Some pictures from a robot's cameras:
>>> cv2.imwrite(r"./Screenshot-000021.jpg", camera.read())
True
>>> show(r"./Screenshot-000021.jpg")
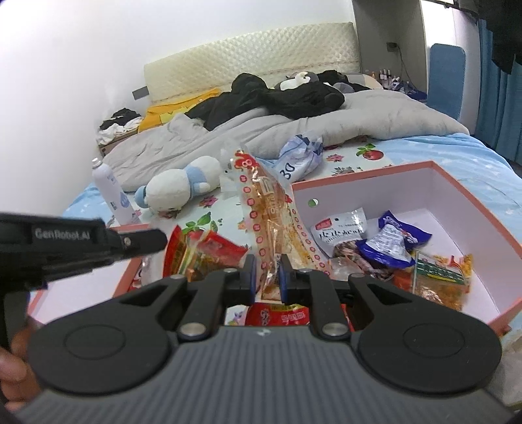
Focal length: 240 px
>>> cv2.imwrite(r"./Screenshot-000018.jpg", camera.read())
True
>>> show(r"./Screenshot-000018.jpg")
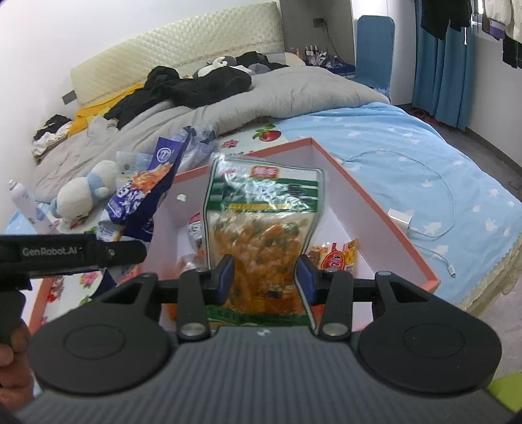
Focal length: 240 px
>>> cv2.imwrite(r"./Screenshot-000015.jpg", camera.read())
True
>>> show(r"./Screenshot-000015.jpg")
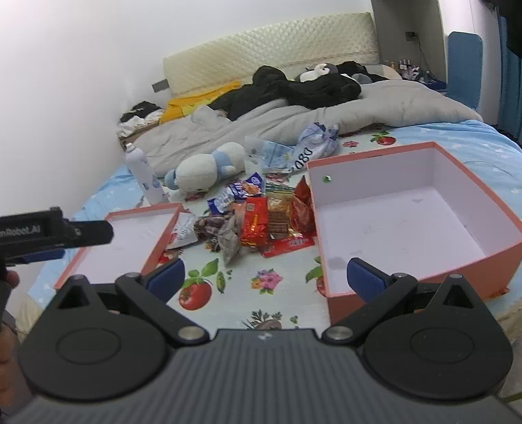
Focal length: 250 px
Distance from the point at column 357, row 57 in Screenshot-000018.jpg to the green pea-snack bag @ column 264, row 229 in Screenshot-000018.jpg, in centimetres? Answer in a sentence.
My estimate is 187.3 centimetres.
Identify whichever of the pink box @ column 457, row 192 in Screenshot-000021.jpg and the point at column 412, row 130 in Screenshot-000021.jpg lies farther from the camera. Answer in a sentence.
The point at column 412, row 130 in Screenshot-000021.jpg is more distant.
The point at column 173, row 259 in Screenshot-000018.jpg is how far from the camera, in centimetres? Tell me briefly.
39.5 centimetres or so.
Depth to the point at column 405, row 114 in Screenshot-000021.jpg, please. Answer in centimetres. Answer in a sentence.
I'd say 73.5 centimetres.
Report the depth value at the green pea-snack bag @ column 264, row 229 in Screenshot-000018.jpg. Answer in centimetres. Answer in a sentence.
The green pea-snack bag @ column 264, row 229 in Screenshot-000018.jpg sits about 14.5 centimetres away.
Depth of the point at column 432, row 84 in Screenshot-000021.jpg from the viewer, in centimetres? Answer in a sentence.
Its depth is about 133.6 centimetres.
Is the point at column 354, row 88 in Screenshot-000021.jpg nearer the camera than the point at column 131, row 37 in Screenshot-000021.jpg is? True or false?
True
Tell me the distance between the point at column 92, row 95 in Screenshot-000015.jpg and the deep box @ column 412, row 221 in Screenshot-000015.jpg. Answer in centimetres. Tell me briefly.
Roughly 220.6 centimetres in a straight line.
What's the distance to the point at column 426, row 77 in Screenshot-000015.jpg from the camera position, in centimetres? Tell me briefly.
Approximately 148.7 centimetres.
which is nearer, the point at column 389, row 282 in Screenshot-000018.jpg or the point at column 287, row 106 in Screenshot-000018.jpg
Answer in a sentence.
The point at column 389, row 282 in Screenshot-000018.jpg is closer.
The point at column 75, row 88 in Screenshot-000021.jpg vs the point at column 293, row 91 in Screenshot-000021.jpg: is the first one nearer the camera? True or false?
False
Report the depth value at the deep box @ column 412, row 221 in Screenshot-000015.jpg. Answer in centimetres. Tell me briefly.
44.8 centimetres, roughly.
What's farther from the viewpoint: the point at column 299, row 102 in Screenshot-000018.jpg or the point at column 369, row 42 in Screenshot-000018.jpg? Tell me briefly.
The point at column 369, row 42 in Screenshot-000018.jpg, I'd say.
